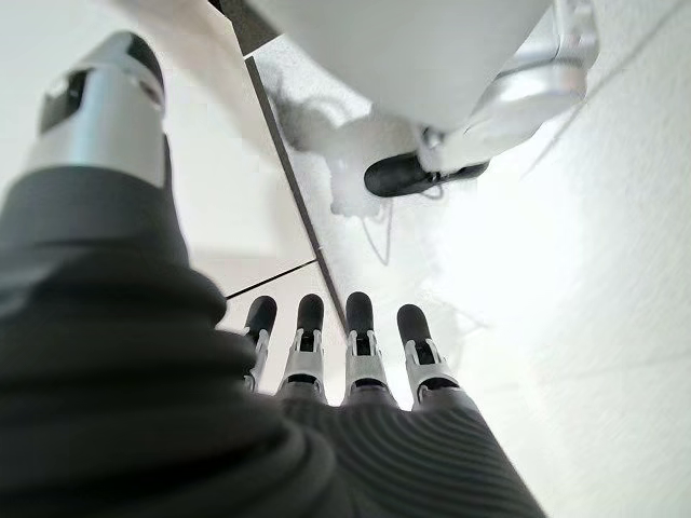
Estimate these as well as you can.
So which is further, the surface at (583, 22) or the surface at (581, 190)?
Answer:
The surface at (581, 190)
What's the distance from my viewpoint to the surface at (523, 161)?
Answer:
50.3 centimeters
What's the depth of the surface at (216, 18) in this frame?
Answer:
50.6 centimeters
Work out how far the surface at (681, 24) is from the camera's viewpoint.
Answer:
43.5 centimeters
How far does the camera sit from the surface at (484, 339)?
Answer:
53.3 centimeters
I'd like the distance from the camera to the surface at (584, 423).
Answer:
50.2 centimeters
